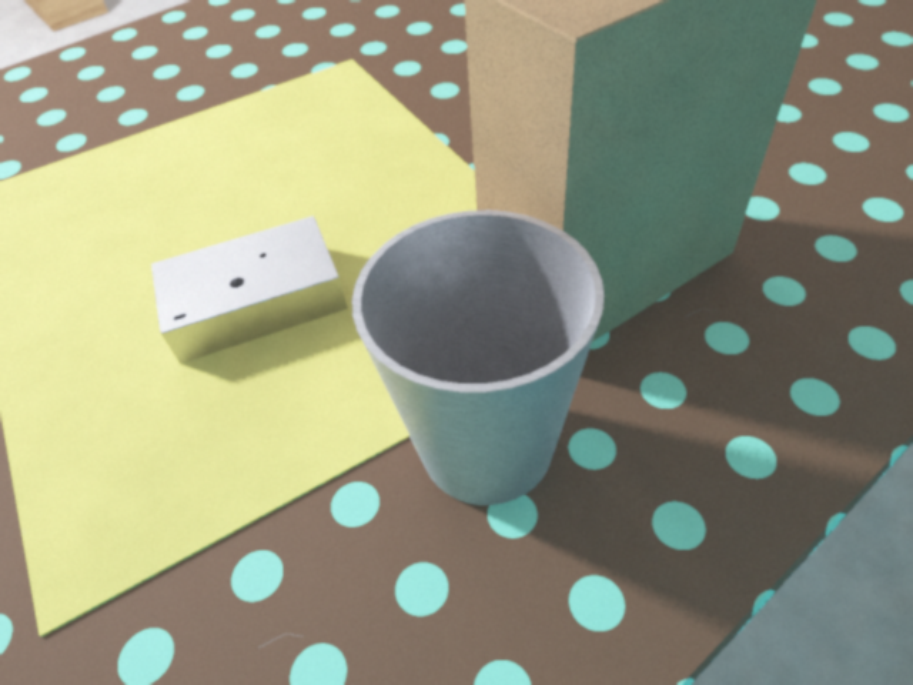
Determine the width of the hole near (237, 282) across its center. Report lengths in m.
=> 0.009 meters
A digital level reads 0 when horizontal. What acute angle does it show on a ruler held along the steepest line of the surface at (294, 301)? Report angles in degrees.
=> 90°
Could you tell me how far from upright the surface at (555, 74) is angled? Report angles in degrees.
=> 0°
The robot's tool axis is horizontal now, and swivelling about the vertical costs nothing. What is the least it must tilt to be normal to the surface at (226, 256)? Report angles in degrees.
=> 90°
